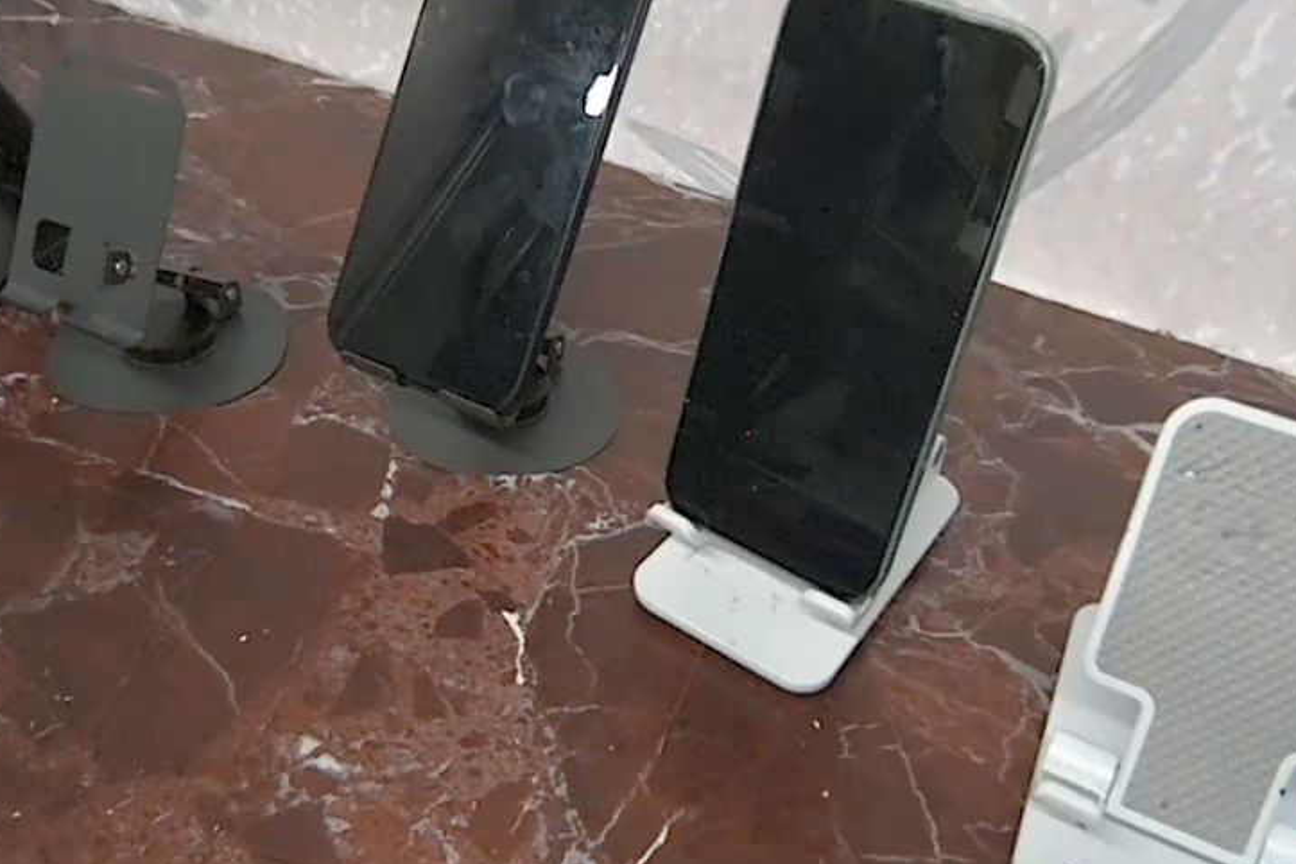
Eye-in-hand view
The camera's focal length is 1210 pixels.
> Determine the length of the phone at 898,88. [inches]
5.6 inches.
> Measured side to side, is the phone at 898,88 larger than 5 inches? Write 1 for yes and 0 for no.
0
> I'd like the distance from the camera to the round black stand at 576,423. [inches]
About 17.0 inches from the camera.
> Distance from camera: which is greater, the phone at 898,88 or the white stand at 768,619?
The farther one is the white stand.
> Measure how far the round black stand at 576,423 and the phone at 898,88 are from each other. [inches]
That's roughly 6.9 inches.
